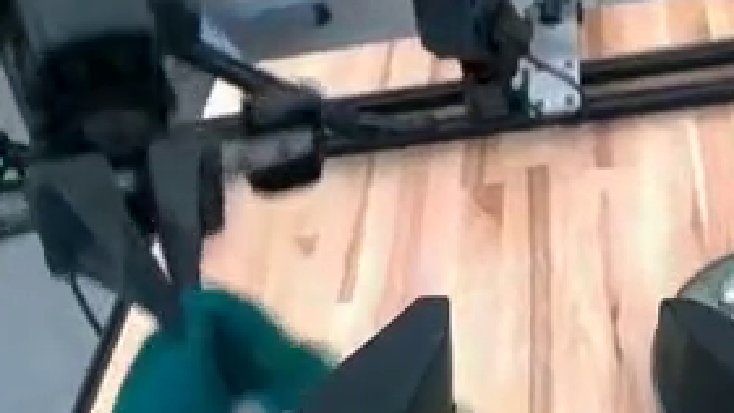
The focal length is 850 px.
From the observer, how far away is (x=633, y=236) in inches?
27.86

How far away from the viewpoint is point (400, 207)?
822mm

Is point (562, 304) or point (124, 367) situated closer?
point (562, 304)

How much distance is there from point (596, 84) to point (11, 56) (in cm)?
60.2

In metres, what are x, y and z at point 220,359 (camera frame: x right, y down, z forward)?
(-0.052, 0.056, 0.323)

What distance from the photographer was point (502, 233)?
0.757m

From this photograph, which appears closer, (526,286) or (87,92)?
(87,92)

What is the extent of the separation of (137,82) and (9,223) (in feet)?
0.247

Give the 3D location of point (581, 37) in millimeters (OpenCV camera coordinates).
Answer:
(235, -184, 899)

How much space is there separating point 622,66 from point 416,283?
0.311 metres

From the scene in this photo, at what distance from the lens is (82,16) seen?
337mm

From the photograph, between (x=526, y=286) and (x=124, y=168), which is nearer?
(x=124, y=168)

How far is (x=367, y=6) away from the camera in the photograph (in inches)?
102.01

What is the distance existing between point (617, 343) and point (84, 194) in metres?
0.444

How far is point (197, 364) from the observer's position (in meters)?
0.318

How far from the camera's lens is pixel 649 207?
72.4cm

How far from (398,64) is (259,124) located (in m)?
0.603

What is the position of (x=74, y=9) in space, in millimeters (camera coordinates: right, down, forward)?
(-109, -75, 338)

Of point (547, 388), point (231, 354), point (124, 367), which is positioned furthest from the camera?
point (124, 367)

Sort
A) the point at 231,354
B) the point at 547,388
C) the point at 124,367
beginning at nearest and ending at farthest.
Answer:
1. the point at 231,354
2. the point at 547,388
3. the point at 124,367

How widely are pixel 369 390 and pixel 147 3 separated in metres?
0.300

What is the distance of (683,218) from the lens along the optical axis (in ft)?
2.305

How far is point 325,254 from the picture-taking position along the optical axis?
0.811 metres
